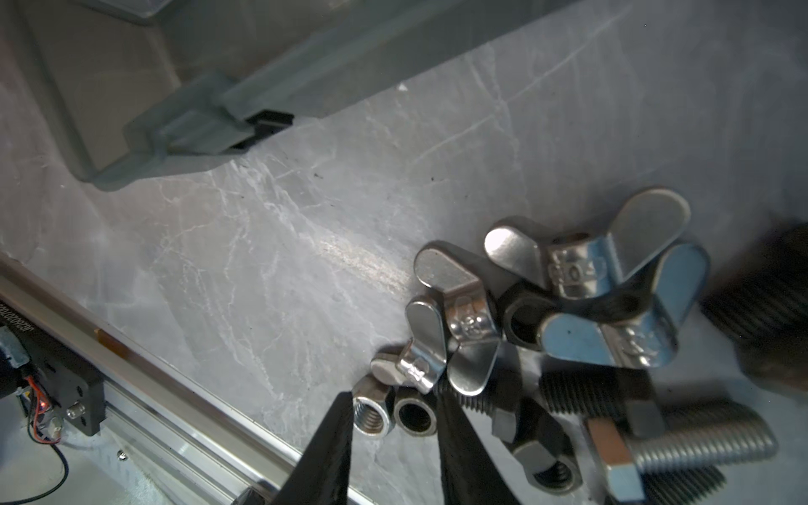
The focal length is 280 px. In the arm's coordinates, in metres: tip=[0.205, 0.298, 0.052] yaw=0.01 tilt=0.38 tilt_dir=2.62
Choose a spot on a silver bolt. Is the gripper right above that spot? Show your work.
Silver bolt: at (699, 436)
Going straight down, the gripper lands at: (410, 363)
Gap right in the image: about 0.095 m
Gap up in the image: about -0.007 m
Image right, in the arm's axes = (cos(yaw), sin(yaw)) = (cos(0.01), sin(0.01)) = (1.000, 0.010)
Image up, in the arm's axes = (-sin(yaw), cos(yaw)) = (-0.010, 1.000)
Move = gap right * image right + gap up * image up = 0.095 * (1.000, 0.010) + (-0.007) * (-0.010, 1.000) = (0.095, -0.006) m
Target = tip + move = (0.205, 0.298) + (0.095, -0.006) = (0.300, 0.292) m
Length of the move = sqrt(0.095^2 + (-0.006)^2) = 0.095 m
Lined up (within 0.02 m)? 0.095 >= 0.02, so no
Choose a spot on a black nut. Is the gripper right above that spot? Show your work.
Black nut: at (415, 417)
Going straight down, the gripper lands at: (410, 363)
Gap right in the image: about 0.001 m
Gap up in the image: about -0.033 m
Image right, in the arm's axes = (cos(yaw), sin(yaw)) = (cos(0.01), sin(0.01)) = (1.000, 0.010)
Image up, in the arm's axes = (-sin(yaw), cos(yaw)) = (-0.010, 1.000)
Move = gap right * image right + gap up * image up = 0.001 * (1.000, 0.010) + (-0.033) * (-0.010, 1.000) = (0.001, -0.033) m
Target = tip + move = (0.205, 0.298) + (0.001, -0.033) = (0.206, 0.265) m
Length of the move = sqrt(0.001^2 + (-0.033)^2) = 0.033 m
Lined up (within 0.02 m)? 0.033 >= 0.02, so no
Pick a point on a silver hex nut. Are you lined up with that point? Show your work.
Silver hex nut: at (371, 415)
Going straight down, the gripper lands at: (410, 363)
Gap right in the image: about -0.021 m
Gap up in the image: about -0.039 m
Image right, in the arm's axes = (cos(yaw), sin(yaw)) = (cos(0.01), sin(0.01)) = (1.000, 0.010)
Image up, in the arm's axes = (-sin(yaw), cos(yaw)) = (-0.010, 1.000)
Move = gap right * image right + gap up * image up = -0.021 * (1.000, 0.010) + (-0.039) * (-0.010, 1.000) = (-0.021, -0.039) m
Target = tip + move = (0.205, 0.298) + (-0.021, -0.039) = (0.184, 0.259) m
Length of the move = sqrt((-0.021)^2 + (-0.039)^2) = 0.044 m
Lined up (within 0.02 m)? 0.044 >= 0.02, so no
